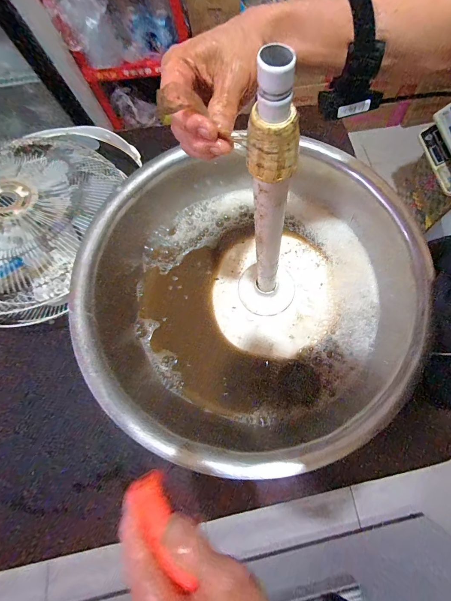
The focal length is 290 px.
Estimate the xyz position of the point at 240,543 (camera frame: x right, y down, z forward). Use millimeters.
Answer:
(78, 848, 1103)

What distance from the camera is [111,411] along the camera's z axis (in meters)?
0.463

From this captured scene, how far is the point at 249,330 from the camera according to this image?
0.607 m

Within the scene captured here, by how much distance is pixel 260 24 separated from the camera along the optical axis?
0.237 m

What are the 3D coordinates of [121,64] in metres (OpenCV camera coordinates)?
(-0.404, -0.971, 1.191)

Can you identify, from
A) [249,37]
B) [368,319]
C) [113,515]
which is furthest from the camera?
[113,515]

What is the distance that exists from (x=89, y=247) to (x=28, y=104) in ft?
3.591

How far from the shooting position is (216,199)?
69.3cm

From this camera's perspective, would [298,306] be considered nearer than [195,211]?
Yes

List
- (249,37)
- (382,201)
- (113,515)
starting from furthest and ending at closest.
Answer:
1. (113,515)
2. (382,201)
3. (249,37)

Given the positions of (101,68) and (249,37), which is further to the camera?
(101,68)

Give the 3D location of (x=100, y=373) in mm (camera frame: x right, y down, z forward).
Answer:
(-181, 107, 493)

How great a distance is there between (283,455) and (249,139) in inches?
16.52

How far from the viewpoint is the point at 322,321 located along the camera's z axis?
1.946 ft

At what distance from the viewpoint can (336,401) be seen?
54.5 centimetres

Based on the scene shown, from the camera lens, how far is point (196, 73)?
0.766ft

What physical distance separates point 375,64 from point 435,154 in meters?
1.042

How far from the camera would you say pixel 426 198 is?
118.5cm

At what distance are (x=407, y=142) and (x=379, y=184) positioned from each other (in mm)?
1264

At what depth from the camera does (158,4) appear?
3.433ft

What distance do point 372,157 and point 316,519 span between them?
178.1 cm

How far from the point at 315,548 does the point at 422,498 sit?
518 millimetres

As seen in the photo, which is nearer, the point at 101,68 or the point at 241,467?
the point at 241,467
